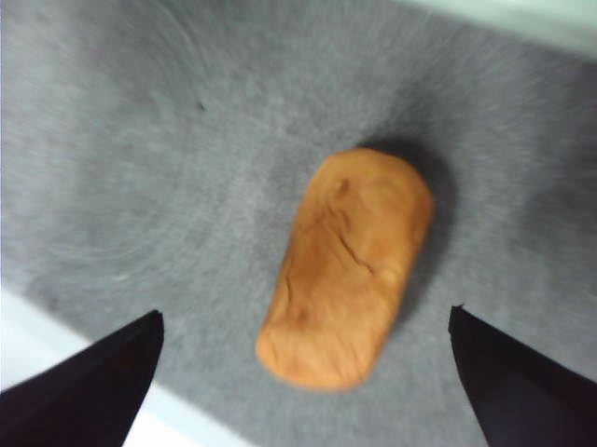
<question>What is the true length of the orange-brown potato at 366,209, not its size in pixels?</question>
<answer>About 89 mm.</answer>
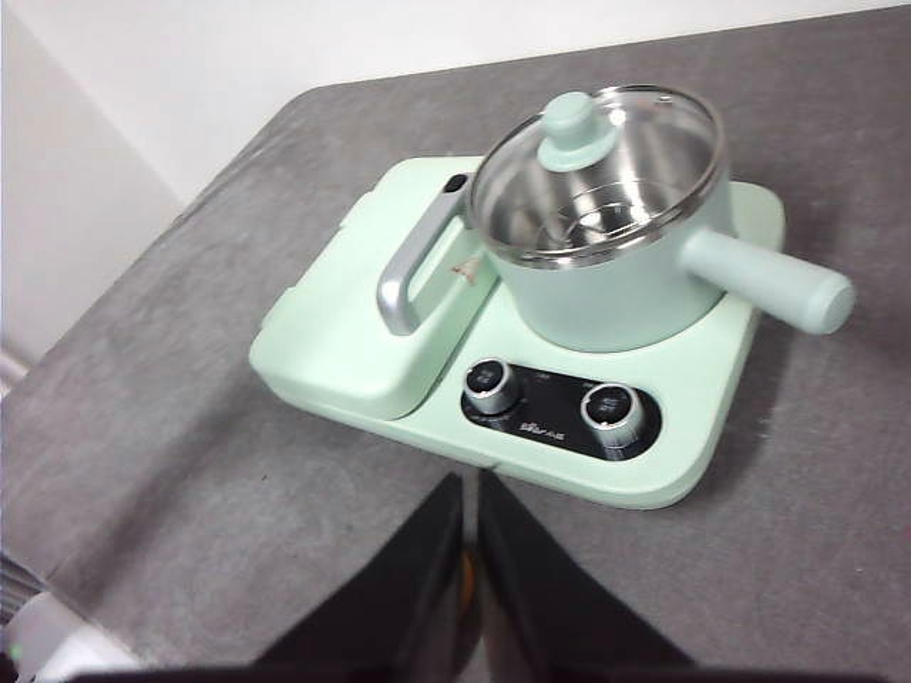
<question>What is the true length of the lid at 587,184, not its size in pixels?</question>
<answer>About 149 mm.</answer>
